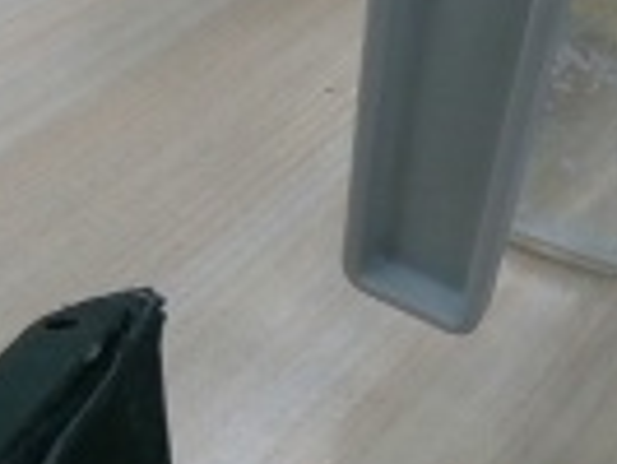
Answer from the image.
Measured from the camera, the surface at [345, 11] is 22.6 cm away.
Seen from the camera, the surface at [109, 378] lies at a depth of 8.5 cm.
The surface at [456, 262] and the surface at [596, 197] differ in depth, and the closer of them is the surface at [456, 262].
Between the surface at [85, 44] and the surface at [127, 248], the object deeper in the scene is the surface at [85, 44].
